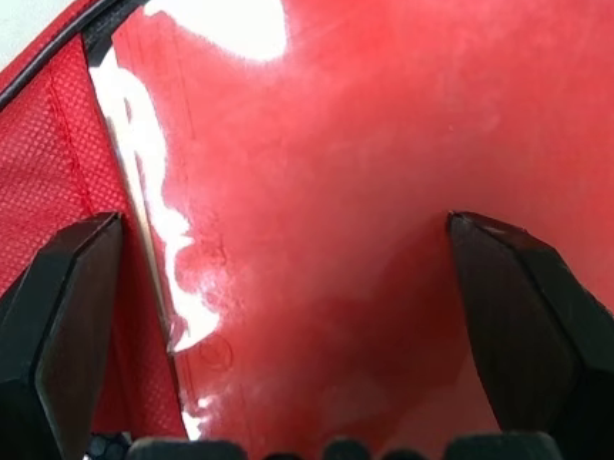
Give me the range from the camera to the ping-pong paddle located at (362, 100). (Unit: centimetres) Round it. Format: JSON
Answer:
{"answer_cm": 12}
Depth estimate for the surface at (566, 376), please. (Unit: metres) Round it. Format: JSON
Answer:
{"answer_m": 0.08}
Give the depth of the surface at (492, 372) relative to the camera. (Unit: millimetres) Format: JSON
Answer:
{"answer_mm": 106}
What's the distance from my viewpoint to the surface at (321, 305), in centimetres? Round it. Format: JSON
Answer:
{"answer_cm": 12}
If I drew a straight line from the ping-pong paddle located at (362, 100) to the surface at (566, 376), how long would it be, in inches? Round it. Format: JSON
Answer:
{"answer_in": 3}
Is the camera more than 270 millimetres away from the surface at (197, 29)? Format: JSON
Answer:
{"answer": false}
